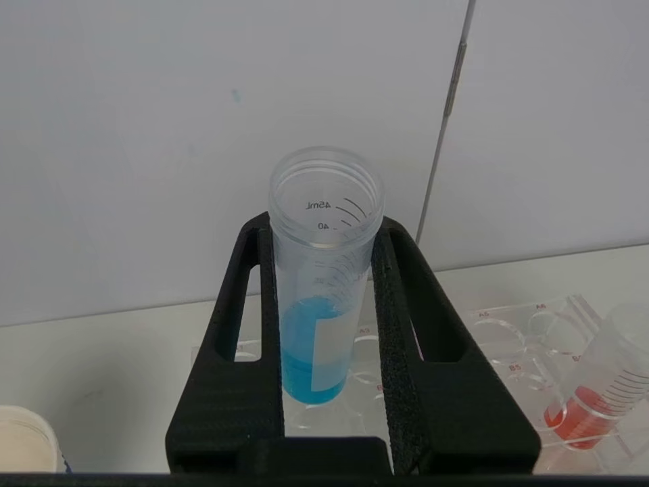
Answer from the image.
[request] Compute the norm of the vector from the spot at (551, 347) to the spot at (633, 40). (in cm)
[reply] Somewhere around 19.9 cm.
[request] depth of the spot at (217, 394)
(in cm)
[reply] Close to 7.2 cm.
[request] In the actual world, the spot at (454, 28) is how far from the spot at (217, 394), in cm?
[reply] Looks like 25.5 cm.
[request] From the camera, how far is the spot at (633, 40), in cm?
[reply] Roughly 28.9 cm from the viewpoint.
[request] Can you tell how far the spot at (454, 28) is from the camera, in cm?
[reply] Depth: 25.7 cm.
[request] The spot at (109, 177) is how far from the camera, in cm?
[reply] 27.0 cm.
